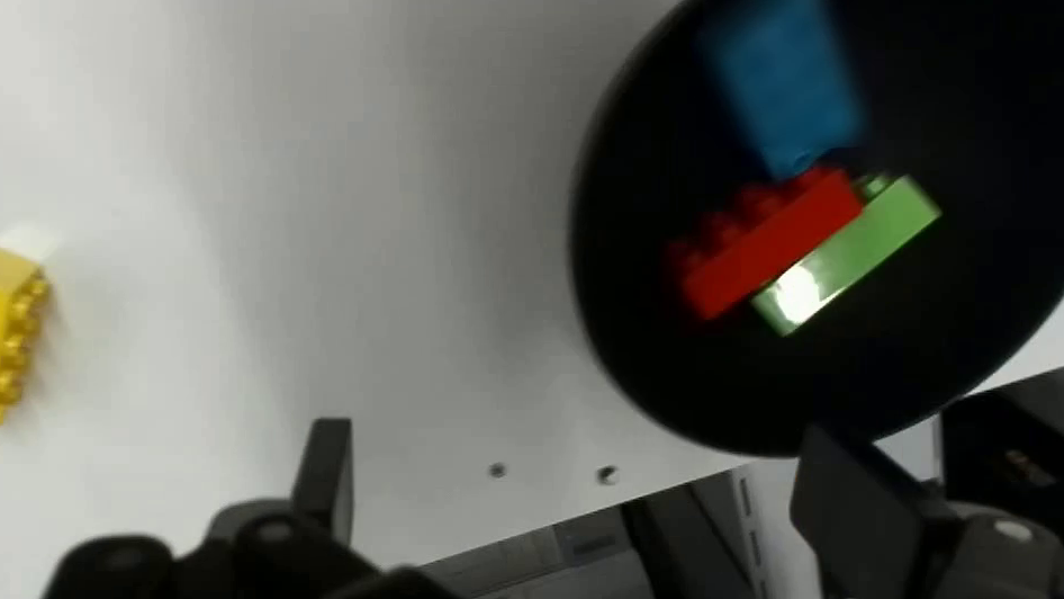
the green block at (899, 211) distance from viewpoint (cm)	27.8
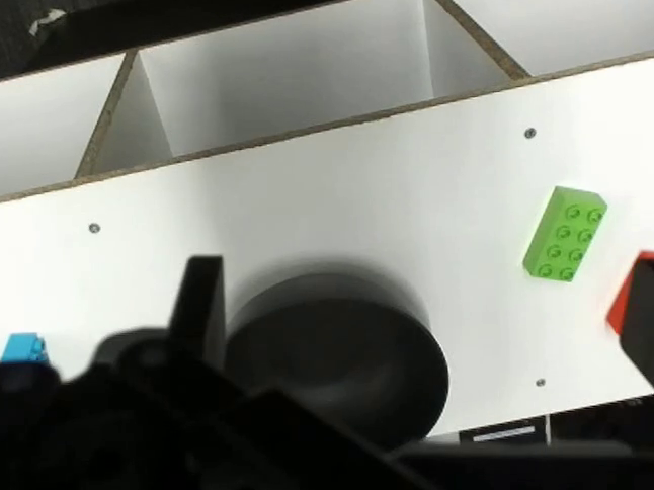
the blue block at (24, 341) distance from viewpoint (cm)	54.6
